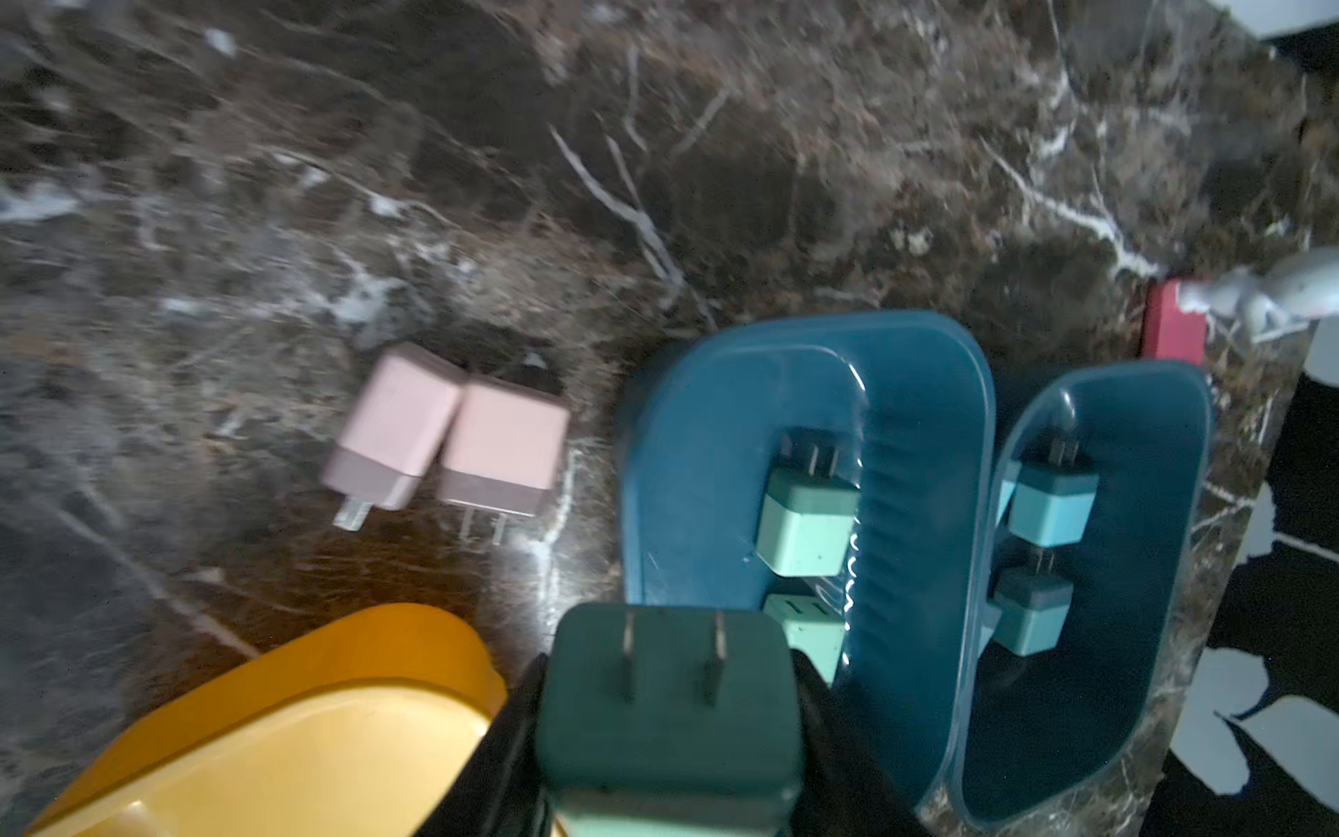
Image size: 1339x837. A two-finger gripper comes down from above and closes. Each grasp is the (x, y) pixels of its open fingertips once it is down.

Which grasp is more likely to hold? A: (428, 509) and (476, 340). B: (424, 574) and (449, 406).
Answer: A

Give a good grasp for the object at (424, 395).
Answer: [[434, 516], [497, 344]]

